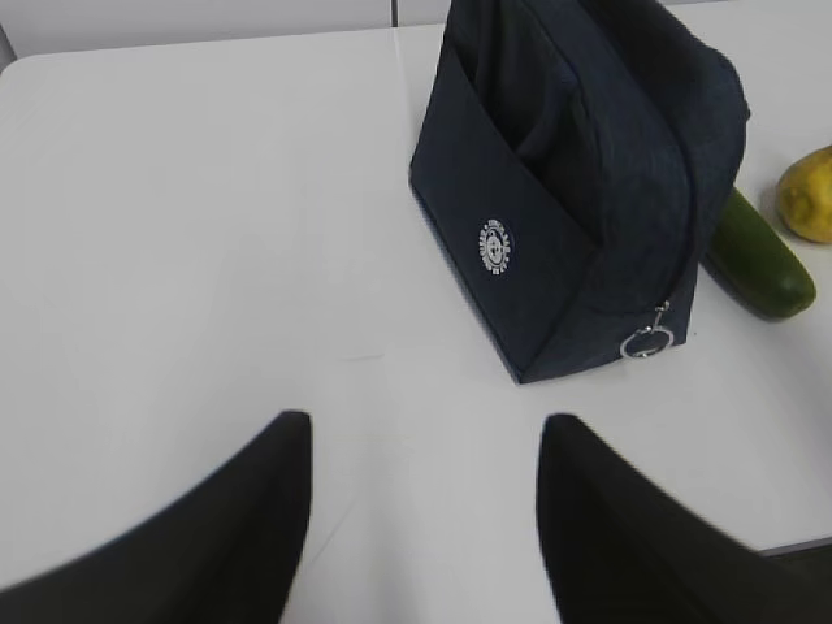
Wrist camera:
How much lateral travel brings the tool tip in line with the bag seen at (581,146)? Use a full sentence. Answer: The sideways correction needed to align the end effector with the bag seen at (581,146) is 7 cm to the right.
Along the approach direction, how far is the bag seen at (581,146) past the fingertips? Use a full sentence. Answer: The gripper's remaining advance to be level with the bag seen at (581,146) is 19 cm.
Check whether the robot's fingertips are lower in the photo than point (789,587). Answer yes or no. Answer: No.
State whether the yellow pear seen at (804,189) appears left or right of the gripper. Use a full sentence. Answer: Relative to my fingers, the yellow pear seen at (804,189) is on my right.
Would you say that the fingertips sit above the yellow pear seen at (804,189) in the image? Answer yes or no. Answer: No.
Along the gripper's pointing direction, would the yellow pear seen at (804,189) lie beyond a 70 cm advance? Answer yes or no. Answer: no
